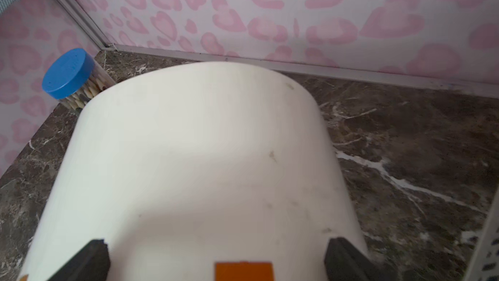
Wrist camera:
sideways move needed to align with the blue lid in centimeters? Left by 18.0 cm.
In the approach direction, what's the distance between the fingertips and the blue lid in centimeters? 22.3 cm.
